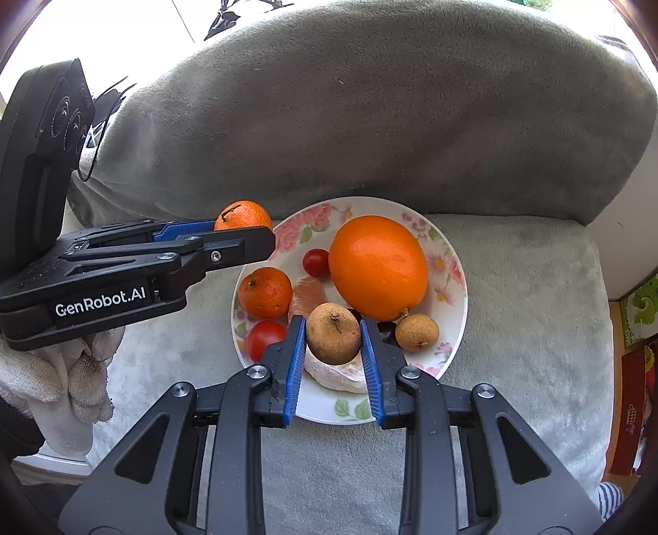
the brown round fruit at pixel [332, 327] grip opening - 23 millimetres
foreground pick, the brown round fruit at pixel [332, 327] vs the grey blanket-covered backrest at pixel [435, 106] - The brown round fruit
